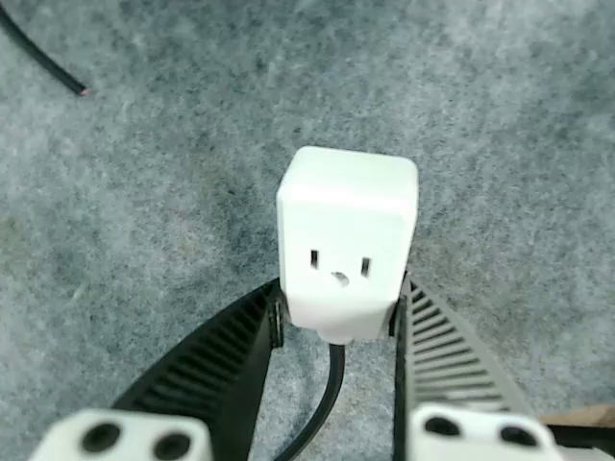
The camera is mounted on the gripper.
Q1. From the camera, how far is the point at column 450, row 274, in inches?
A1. 6.1in.

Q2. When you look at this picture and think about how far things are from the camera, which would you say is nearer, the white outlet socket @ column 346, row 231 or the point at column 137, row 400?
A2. The point at column 137, row 400.

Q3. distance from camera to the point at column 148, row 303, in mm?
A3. 171mm.

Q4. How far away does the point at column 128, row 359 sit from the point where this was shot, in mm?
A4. 180mm.

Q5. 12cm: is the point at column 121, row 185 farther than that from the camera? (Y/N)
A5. Y.

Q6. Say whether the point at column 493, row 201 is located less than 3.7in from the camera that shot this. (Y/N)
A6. N.

